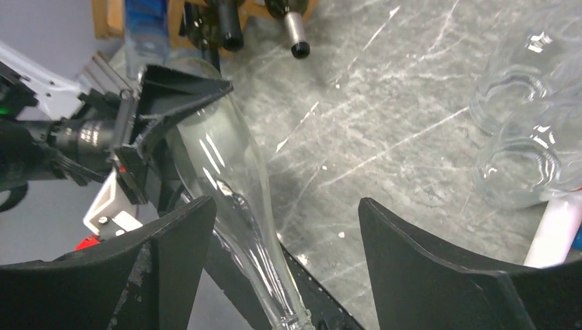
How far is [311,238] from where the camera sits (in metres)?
0.452

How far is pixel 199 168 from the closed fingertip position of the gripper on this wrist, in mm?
157

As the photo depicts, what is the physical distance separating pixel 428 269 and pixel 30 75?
0.590m

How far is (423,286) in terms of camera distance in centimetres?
7.1

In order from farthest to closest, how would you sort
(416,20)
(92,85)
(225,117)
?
(92,85)
(416,20)
(225,117)

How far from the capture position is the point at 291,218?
18.51 inches

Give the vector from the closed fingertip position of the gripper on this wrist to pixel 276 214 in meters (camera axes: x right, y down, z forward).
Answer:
(-0.026, 0.062, 0.330)

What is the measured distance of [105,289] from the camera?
2.62 inches

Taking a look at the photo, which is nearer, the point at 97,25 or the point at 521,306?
the point at 521,306

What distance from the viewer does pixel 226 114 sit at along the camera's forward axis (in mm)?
294

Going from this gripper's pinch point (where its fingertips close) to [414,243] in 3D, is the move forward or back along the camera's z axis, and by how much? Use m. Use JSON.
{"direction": "back", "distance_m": 0.064}

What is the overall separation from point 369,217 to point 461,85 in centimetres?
40.9

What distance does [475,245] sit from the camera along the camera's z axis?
38.5 centimetres

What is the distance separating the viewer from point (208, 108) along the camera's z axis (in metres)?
0.286

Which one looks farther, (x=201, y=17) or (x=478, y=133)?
(x=201, y=17)

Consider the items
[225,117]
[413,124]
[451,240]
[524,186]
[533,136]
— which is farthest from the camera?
[413,124]

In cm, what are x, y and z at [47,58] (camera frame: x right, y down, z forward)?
(-55.9, -23.5, 66.0)

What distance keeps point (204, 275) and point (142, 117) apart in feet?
1.073

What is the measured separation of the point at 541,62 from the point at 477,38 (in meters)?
0.176

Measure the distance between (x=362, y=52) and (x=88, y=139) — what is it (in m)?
0.421

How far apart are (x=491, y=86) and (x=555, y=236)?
0.696 ft

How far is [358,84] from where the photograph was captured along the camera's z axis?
495 millimetres

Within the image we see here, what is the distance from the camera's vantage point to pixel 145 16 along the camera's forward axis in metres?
0.465

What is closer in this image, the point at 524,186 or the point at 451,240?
the point at 524,186

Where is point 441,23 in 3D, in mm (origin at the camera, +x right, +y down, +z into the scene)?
(235, -227, 478)

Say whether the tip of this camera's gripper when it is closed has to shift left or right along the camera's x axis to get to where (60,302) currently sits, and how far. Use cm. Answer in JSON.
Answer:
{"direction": "left", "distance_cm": 3.9}

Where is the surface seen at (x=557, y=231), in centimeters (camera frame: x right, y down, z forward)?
(29.9, 7.7, 33.7)
